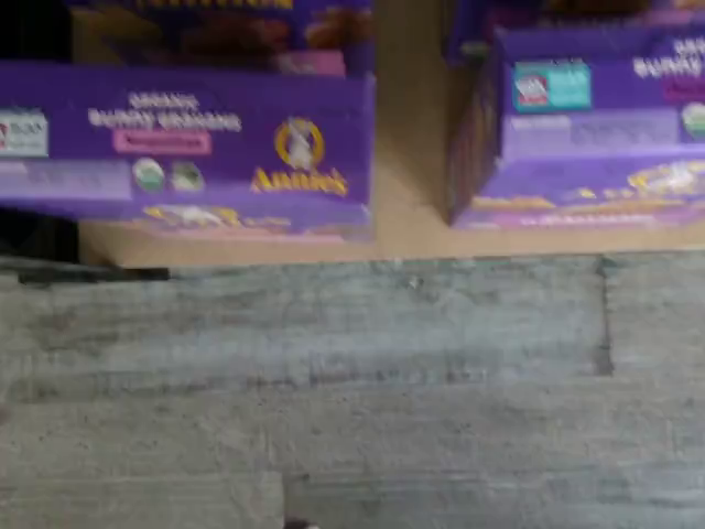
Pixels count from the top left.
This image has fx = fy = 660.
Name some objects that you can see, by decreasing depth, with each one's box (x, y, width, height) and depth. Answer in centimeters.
- brown cardboard sheet: [80, 0, 625, 268], 42.6 cm
- purple snack box: [64, 0, 309, 75], 31.5 cm
- purple snack box: [0, 62, 375, 176], 22.1 cm
- purple snack box: [451, 24, 254, 205], 21.8 cm

